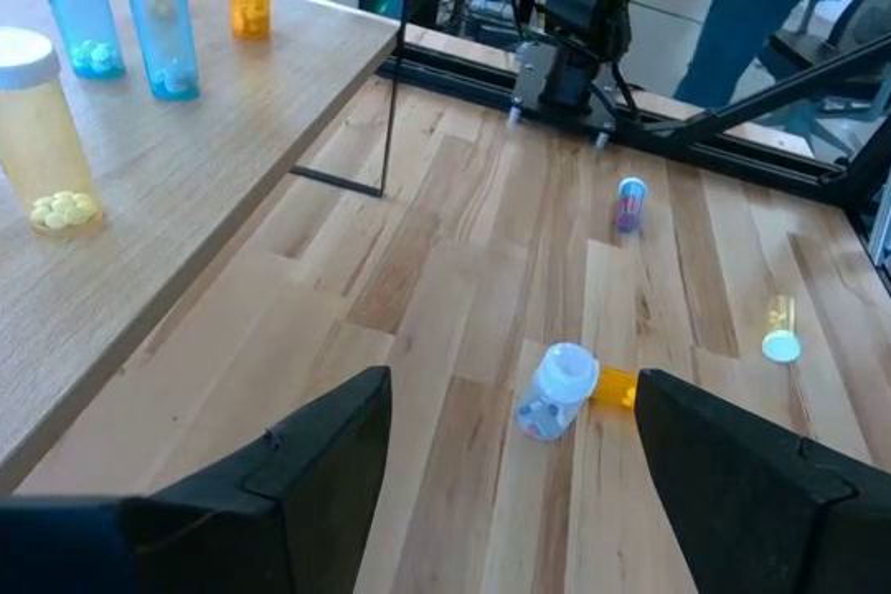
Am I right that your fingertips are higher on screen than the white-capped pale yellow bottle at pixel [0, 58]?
No.

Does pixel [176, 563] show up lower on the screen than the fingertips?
Yes.

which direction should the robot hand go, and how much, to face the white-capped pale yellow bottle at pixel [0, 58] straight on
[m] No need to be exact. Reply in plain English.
Slide 0.14 m to the left and 0.07 m up.

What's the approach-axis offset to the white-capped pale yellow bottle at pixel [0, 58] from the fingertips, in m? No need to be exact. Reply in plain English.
The white-capped pale yellow bottle at pixel [0, 58] is 0.07 m ahead.

